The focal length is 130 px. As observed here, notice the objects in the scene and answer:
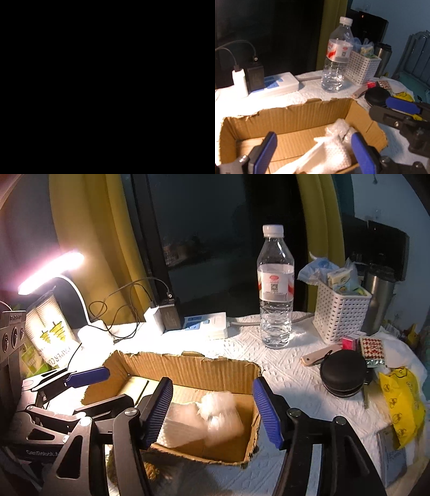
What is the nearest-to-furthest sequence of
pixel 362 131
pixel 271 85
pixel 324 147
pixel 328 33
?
pixel 324 147 < pixel 362 131 < pixel 271 85 < pixel 328 33

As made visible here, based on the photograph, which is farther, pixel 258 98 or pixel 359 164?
pixel 258 98

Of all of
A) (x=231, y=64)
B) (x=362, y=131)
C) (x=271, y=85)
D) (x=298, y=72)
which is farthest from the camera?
(x=298, y=72)

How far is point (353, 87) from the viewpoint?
17.40 inches

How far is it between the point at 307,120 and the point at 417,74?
2.17 m

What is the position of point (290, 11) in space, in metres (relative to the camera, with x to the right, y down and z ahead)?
(-0.200, -0.516, 0.704)

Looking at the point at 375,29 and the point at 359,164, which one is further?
the point at 375,29

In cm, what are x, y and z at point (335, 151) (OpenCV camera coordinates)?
(1.9, 8.7, 15.3)

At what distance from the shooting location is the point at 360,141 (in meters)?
0.10

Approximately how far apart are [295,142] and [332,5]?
89.4 cm

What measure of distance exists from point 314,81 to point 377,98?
210mm

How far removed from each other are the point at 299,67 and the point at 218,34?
2.288 feet

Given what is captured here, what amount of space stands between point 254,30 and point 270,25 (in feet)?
0.35

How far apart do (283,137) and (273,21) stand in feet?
2.32

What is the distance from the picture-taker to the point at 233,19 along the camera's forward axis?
44.6 cm

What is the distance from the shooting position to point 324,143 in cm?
15.6

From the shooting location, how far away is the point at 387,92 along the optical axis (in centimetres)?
36.4

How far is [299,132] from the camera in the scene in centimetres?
23.9

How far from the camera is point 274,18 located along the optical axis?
647 mm

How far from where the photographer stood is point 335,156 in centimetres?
15.2

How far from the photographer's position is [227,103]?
25.1 cm

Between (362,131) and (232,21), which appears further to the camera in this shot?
(232,21)

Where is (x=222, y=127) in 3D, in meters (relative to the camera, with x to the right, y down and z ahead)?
(-0.150, 0.057, 0.136)
